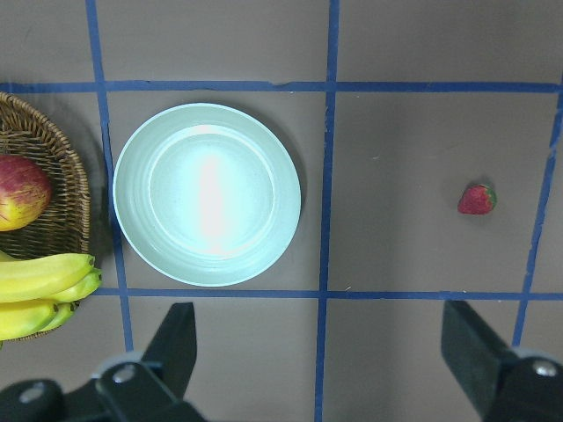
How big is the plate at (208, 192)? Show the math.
True size ~ 19.7 cm
Edges: (113, 194), (300, 194)
Apparent size = 300 - 113 = 187 px
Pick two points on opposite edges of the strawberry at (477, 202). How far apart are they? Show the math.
True size ~ 3.1 cm
Edges: (477, 185), (477, 214)
Apparent size = 214 - 185 = 29 px
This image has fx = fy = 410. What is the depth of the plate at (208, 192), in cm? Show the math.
Depth = focal length * true size / apparent size = 410 * 19.7 / 187 = 43.2 cm
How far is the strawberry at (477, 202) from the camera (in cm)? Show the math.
Depth = focal length * true size / apparent size = 410 * 3.1 / 29 = 43.8 cm
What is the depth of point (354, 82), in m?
0.42
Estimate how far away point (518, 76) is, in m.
0.42
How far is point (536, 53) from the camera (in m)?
0.41
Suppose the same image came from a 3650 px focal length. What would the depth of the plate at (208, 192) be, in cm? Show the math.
Depth = focal length * true size / apparent size = 3650 * 19.7 / 187 = 384.5 cm
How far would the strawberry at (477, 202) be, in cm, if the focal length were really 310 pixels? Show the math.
Depth = focal length * true size / apparent size = 310 * 3.1 / 29 = 33.1 cm
